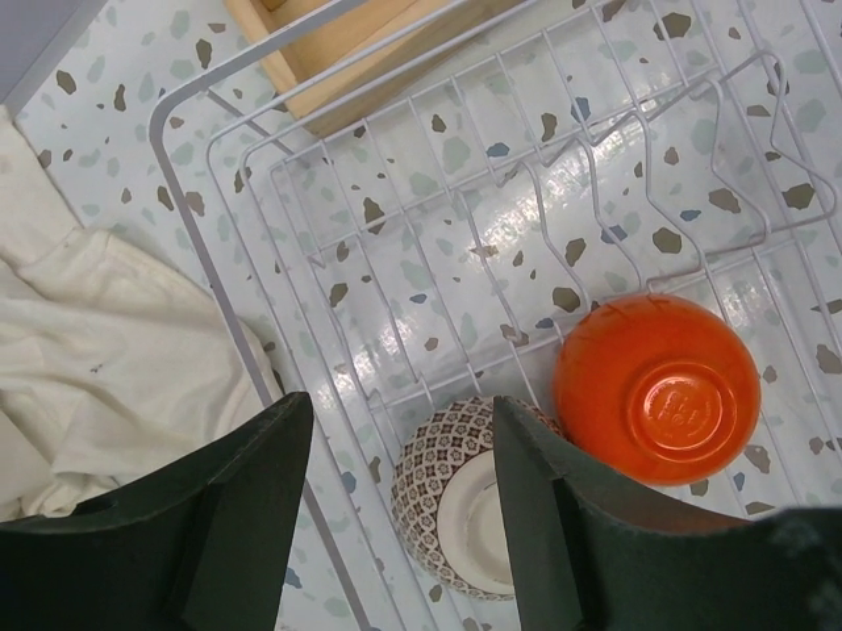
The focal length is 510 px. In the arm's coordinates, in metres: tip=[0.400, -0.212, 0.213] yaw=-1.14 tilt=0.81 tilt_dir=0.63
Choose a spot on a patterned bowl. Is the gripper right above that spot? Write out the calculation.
Patterned bowl: at (445, 500)
Where the gripper would land: (473, 342)
Error right in the image: about -0.004 m
Error up in the image: about -0.071 m
Image right, in the arm's axes = (cos(yaw), sin(yaw)) = (cos(-1.14), sin(-1.14)) = (0.418, -0.909)
Image up, in the arm's axes = (-sin(yaw), cos(yaw)) = (0.909, 0.418)
Move = error right * image right + error up * image up = -0.004 * (0.418, -0.909) + (-0.071) * (0.909, 0.418) = (-0.066, -0.026) m
Goal = tip + move = (0.400, -0.212) + (-0.066, -0.026) = (0.334, -0.238) m
Length of the move = sqrt((-0.066)^2 + (-0.026)^2) = 0.071 m
Lined up (within 0.02 m)? 0.071 >= 0.02, so no
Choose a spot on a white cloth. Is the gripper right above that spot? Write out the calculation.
White cloth: at (124, 375)
Where the gripper would land: (473, 342)
Error right in the image: about -0.231 m
Error up in the image: about -0.024 m
Image right, in the arm's axes = (cos(yaw), sin(yaw)) = (cos(-1.14), sin(-1.14)) = (0.418, -0.909)
Image up, in the arm's axes = (-sin(yaw), cos(yaw)) = (0.909, 0.418)
Move = error right * image right + error up * image up = -0.231 * (0.418, -0.909) + (-0.024) * (0.909, 0.418) = (-0.118, 0.200) m
Goal = tip + move = (0.400, -0.212) + (-0.118, 0.200) = (0.282, -0.012) m
Length of the move = sqrt((-0.118)^2 + 0.200^2) = 0.232 m
Lined up (within 0.02 m)? 0.232 >= 0.02, so no
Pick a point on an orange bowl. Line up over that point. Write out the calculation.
Orange bowl: at (655, 384)
Where the gripper would land: (473, 342)
Error right in the image: about 0.097 m
Error up in the image: about -0.012 m
Image right, in the arm's axes = (cos(yaw), sin(yaw)) = (cos(-1.14), sin(-1.14)) = (0.418, -0.909)
Image up, in the arm's axes = (-sin(yaw), cos(yaw)) = (0.909, 0.418)
Move = error right * image right + error up * image up = 0.097 * (0.418, -0.909) + (-0.012) * (0.909, 0.418) = (0.030, -0.093) m
Goal = tip + move = (0.400, -0.212) + (0.030, -0.093) = (0.430, -0.305) m
Length of the move = sqrt(0.030^2 + (-0.093)^2) = 0.098 m
Lined up before the move (within 0.02 m)? 0.098 >= 0.02, so no
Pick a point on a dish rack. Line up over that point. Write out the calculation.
Dish rack: at (607, 150)
Where the gripper would land: (473, 342)
Error right in the image: about 0.083 m
Error up in the image: about 0.123 m
Image right, in the arm's axes = (cos(yaw), sin(yaw)) = (cos(-1.14), sin(-1.14)) = (0.418, -0.909)
Image up, in the arm's axes = (-sin(yaw), cos(yaw)) = (0.909, 0.418)
Move = error right * image right + error up * image up = 0.083 * (0.418, -0.909) + 0.123 * (0.909, 0.418) = (0.147, -0.024) m
Goal = tip + move = (0.400, -0.212) + (0.147, -0.024) = (0.547, -0.236) m
Length of the move = sqrt(0.147^2 + (-0.024)^2) = 0.149 m
Lined up before the move (within 0.02 m)? 0.149 >= 0.02, so no
